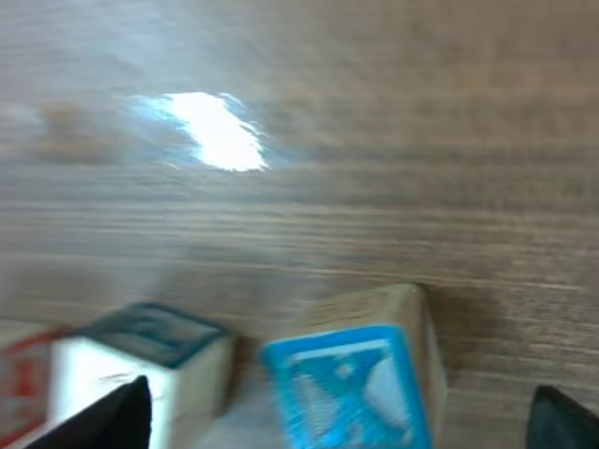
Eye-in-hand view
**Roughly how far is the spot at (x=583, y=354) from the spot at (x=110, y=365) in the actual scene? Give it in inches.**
My estimate is 4.4 inches.

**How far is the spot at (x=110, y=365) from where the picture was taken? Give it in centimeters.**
Around 12.8 centimeters.

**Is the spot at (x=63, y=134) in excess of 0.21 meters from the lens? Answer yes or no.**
no

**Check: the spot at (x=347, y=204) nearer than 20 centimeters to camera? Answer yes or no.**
yes

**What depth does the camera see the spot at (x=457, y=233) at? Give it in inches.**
4.8 inches.

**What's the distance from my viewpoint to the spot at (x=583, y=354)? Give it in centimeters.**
Estimated at 11.6 centimeters.

